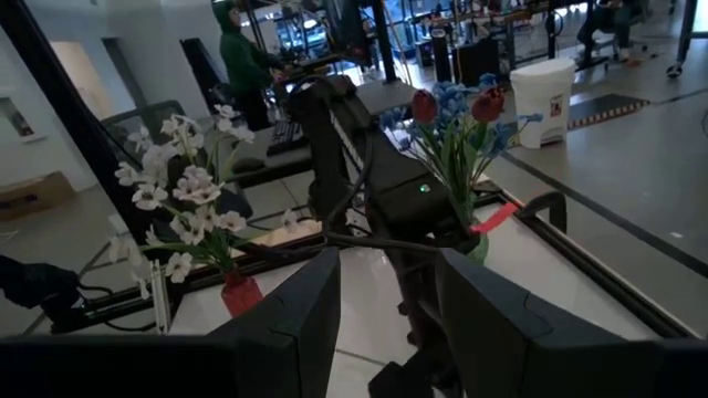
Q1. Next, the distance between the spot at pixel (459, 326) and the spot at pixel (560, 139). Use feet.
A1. ~11.3 ft

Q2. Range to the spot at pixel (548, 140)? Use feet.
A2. ~9.9 ft

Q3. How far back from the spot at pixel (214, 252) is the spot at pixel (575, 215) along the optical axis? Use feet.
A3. ~5.2 ft

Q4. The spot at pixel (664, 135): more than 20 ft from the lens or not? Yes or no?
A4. no

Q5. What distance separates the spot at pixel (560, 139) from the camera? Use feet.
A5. ~9.9 ft

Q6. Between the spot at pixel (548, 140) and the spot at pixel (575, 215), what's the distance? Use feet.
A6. ~3.7 ft

